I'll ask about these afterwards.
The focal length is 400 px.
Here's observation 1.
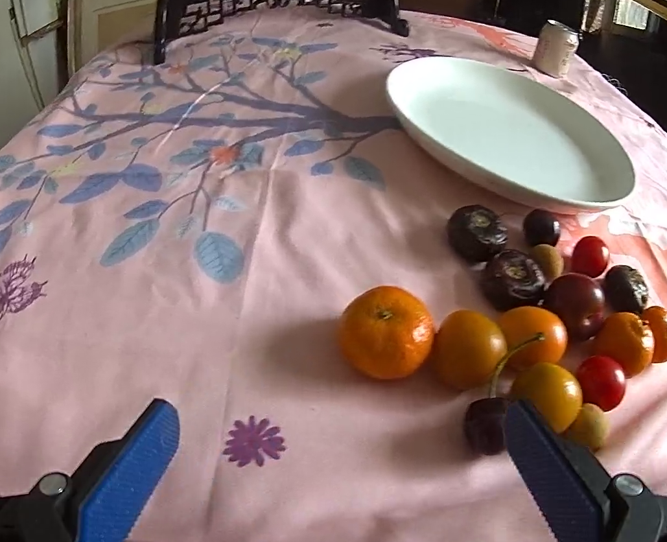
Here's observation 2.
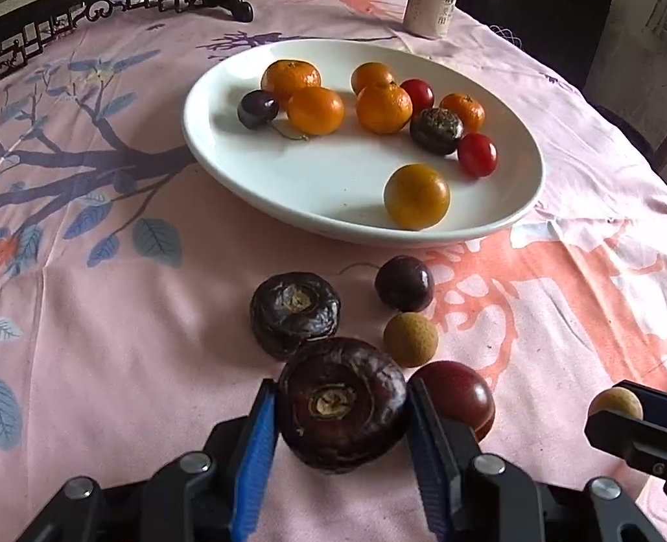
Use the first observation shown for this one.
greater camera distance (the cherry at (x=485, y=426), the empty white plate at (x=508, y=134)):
the empty white plate
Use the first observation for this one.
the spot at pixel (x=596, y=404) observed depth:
16.6 centimetres
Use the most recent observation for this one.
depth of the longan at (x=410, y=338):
16.7 centimetres
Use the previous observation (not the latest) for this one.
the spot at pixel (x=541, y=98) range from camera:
38.8 centimetres
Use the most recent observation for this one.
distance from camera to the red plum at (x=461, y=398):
13.7 centimetres
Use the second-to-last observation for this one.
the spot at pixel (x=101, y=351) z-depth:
18.2 centimetres
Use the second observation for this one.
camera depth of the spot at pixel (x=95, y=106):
29.0 centimetres
